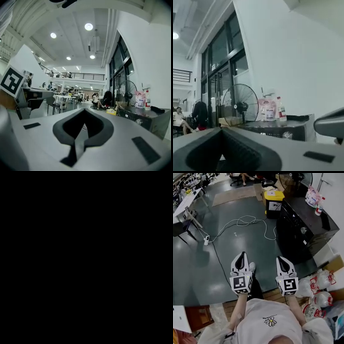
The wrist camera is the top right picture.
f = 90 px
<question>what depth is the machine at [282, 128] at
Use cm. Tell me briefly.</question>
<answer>The camera is 60 centimetres from the machine at [282, 128].</answer>
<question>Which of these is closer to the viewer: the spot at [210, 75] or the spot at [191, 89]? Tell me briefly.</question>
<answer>The nearer one is the spot at [210, 75].</answer>
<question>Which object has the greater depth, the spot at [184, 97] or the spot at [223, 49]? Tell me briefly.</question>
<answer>It's the spot at [184, 97].</answer>
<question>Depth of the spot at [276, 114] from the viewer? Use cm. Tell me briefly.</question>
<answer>Depth: 100 centimetres.</answer>
